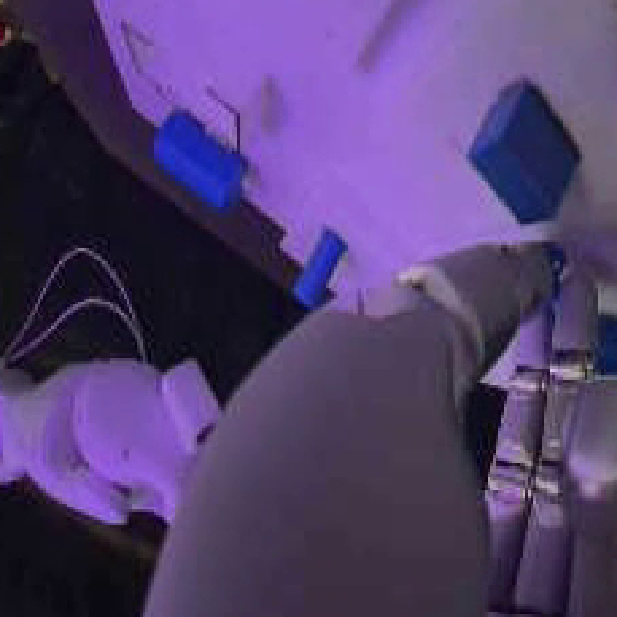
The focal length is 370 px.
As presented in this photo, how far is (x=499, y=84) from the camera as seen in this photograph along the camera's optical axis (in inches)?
2.83

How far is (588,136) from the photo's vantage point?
61 mm

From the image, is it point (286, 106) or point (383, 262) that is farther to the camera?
point (383, 262)

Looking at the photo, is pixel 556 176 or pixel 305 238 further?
pixel 305 238

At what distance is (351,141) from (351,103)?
0.019 meters

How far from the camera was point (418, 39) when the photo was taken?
0.081m

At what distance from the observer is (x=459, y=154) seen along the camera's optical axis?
101 millimetres

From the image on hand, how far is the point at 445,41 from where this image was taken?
0.075 m

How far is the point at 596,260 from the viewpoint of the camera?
87mm

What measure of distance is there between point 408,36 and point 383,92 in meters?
0.023

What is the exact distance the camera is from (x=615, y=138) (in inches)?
2.19

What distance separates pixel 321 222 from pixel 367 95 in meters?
0.124

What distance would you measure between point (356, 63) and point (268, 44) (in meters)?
0.041

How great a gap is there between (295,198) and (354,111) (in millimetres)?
113

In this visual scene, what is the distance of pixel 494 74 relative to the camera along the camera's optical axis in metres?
0.071

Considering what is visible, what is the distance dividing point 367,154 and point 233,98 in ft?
0.243

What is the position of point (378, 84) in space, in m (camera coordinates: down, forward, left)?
(-0.055, 0.105, -0.018)

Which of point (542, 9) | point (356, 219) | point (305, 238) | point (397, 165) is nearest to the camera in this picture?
point (542, 9)

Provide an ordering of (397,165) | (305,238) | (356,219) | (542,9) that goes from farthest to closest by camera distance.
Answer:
(305,238) > (356,219) > (397,165) > (542,9)

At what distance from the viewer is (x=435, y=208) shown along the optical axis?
0.441 ft

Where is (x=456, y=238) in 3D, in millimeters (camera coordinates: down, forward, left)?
(-24, 140, -59)

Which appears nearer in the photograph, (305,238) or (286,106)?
(286,106)

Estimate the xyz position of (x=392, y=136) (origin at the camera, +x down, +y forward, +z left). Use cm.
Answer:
(-4.8, 11.9, -2.6)
